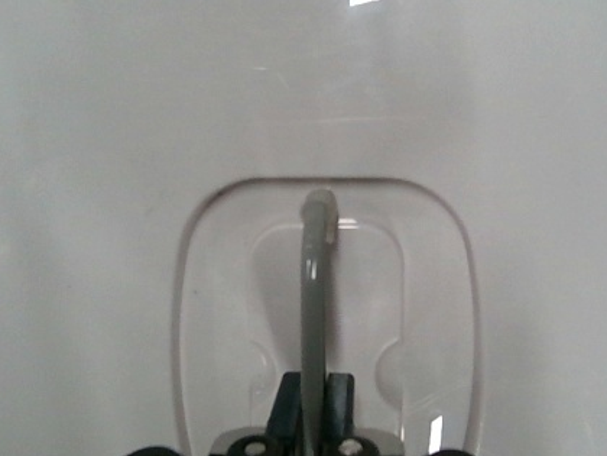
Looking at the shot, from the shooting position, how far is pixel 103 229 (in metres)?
0.178

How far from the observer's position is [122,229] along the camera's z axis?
6.97 inches

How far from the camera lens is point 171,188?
0.565 feet

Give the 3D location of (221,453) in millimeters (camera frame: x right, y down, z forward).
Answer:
(-18, 50, 128)

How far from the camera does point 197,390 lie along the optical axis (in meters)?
0.185

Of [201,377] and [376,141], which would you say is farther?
[201,377]

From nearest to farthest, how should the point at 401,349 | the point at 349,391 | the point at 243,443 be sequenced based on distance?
1. the point at 243,443
2. the point at 349,391
3. the point at 401,349

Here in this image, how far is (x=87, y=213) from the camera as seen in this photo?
17.8 cm

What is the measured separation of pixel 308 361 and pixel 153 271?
5.8 cm

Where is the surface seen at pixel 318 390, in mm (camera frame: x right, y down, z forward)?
(4, 42, 146)

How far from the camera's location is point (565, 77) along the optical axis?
150 millimetres

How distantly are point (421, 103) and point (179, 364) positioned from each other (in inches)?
4.37

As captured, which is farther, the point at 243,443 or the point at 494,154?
the point at 494,154

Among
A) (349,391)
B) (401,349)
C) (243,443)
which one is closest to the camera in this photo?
(243,443)

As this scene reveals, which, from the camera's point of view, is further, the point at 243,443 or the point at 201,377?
the point at 201,377

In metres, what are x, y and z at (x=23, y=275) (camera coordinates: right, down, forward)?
(-0.087, 0.015, 0.183)

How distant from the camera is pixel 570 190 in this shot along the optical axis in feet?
0.511

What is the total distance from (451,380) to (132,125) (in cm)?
12.4

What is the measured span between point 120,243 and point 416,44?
107 mm

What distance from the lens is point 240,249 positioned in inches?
6.84

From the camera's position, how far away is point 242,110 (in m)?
0.164

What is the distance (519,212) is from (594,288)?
0.032 meters

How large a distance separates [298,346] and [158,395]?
5.0cm
